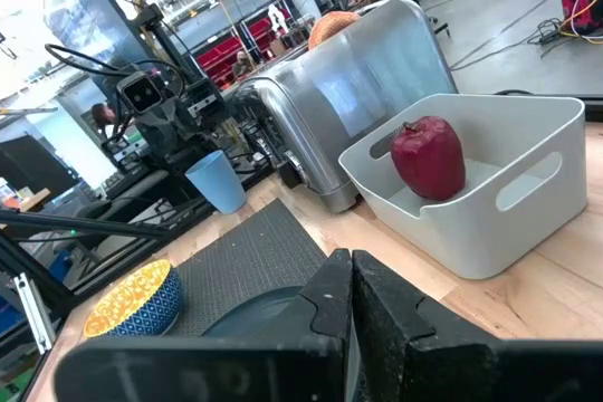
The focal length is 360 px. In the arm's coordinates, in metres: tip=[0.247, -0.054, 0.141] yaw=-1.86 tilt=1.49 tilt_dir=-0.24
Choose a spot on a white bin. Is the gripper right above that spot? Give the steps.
White bin: at (514, 223)
Where the gripper would land: below the picture
Error right in the picture ≈ 0.082 m
Error up in the picture ≈ 0.127 m
Picture right, in the arm's axes = (cos(yaw), sin(yaw)) = (cos(-1.86), sin(-1.86)) = (-0.285, -0.958)
Picture up, in the arm's axes = (-sin(yaw), cos(yaw)) = (0.958, -0.285)
Move = error right × picture right + error up × picture up = 0.082 × (-0.285, -0.958) + 0.127 × (0.958, -0.285) = (0.098, -0.115) m
Target = tip + move = (0.247, -0.054) + (0.098, -0.115) = (0.345, -0.169) m
Length of the move = √(0.098² + (-0.115)²) = 0.151 m
Lined up (within 0.02 m)? 0.151 ≥ 0.02, so no
